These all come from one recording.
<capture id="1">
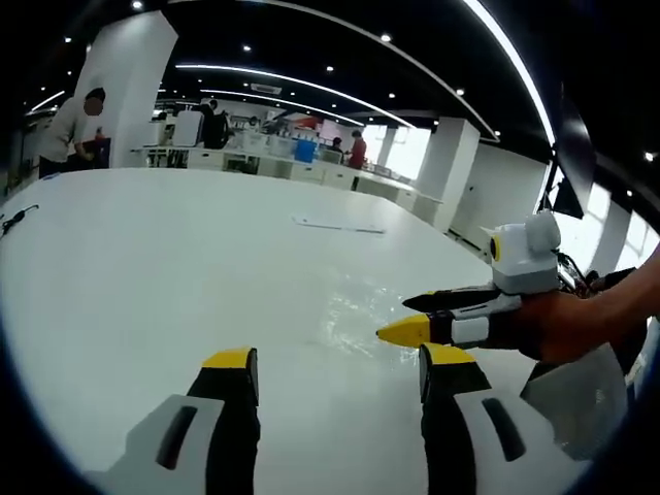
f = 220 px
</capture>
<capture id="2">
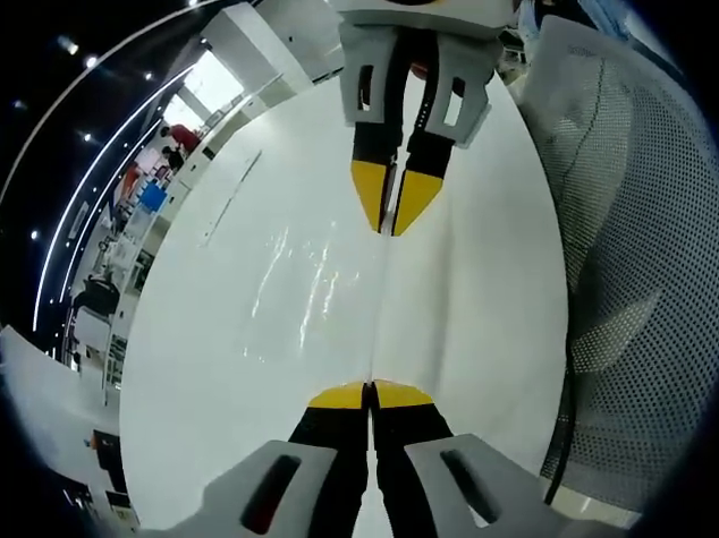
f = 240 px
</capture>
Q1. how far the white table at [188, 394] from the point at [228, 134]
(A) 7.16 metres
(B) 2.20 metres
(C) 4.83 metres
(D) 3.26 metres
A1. (D)

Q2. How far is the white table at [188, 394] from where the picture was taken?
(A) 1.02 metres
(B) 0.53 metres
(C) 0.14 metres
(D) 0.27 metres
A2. (D)

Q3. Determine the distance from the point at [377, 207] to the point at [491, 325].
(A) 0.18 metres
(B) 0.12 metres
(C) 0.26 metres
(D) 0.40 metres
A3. (B)

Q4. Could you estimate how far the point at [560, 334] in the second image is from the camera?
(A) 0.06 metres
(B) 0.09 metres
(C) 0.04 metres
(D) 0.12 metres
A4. (D)

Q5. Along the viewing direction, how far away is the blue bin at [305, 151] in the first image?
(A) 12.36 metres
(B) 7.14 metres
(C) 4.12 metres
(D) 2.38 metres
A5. (D)

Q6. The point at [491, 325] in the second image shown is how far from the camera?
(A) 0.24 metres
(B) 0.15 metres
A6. (B)

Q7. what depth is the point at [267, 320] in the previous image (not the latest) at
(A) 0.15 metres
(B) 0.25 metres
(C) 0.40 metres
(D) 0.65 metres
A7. (B)

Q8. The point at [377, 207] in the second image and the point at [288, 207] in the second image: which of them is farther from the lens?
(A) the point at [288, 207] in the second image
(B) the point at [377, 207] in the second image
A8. (A)

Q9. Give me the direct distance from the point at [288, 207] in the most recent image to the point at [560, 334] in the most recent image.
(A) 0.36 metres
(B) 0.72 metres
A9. (A)

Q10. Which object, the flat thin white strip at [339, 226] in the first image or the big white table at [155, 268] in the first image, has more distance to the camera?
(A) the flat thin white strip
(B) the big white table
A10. (A)

